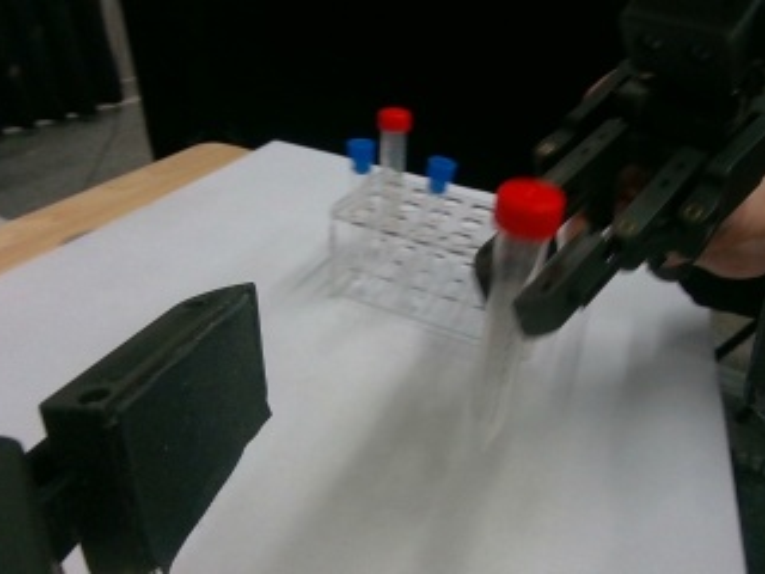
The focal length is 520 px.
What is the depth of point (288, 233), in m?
0.459
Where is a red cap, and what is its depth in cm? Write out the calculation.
Location: (529, 197)
Opposite edges: (496, 208), (562, 208)
Size in pixels = 562 - 496 = 66 px
Actual size ~ 2.1 cm
Distance from the camera = focal length * actual size / size in pixels = 520 * 2.1 / 66 = 16.5 cm
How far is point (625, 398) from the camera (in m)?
0.343
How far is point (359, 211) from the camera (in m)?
0.360
